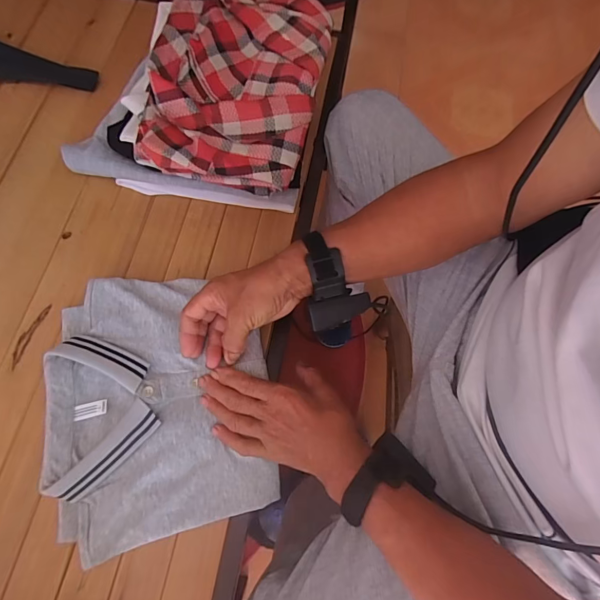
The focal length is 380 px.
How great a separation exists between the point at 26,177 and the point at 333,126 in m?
0.441

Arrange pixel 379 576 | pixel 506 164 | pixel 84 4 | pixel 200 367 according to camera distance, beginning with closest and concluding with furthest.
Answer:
pixel 506 164
pixel 379 576
pixel 200 367
pixel 84 4

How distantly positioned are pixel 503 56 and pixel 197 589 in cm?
156.5

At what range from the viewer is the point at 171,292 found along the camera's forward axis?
458mm

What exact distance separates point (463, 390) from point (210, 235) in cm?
36.2

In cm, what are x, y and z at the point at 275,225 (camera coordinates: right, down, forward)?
(-3.3, -10.3, 51.4)

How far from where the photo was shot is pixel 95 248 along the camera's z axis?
49.0cm

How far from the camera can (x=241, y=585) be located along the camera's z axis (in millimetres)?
697

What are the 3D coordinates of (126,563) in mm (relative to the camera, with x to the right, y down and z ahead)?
(-174, 264, 393)

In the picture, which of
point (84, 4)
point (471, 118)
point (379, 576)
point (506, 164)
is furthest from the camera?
point (471, 118)

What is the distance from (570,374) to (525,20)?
1.532 m

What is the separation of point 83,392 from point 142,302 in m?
0.116

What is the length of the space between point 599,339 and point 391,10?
1321 millimetres

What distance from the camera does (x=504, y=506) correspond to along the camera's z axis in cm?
35.1

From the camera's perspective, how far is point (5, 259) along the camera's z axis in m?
0.493

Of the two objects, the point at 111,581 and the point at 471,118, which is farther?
the point at 471,118

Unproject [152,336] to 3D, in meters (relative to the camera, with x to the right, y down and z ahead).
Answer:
(-0.171, 0.042, 0.445)

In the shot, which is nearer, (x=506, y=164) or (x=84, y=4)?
(x=506, y=164)

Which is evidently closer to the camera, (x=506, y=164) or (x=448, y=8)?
(x=506, y=164)

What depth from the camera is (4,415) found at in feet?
1.423

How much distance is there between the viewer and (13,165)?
541 millimetres

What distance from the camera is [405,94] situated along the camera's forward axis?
1.120 m

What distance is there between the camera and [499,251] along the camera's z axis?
0.439 m
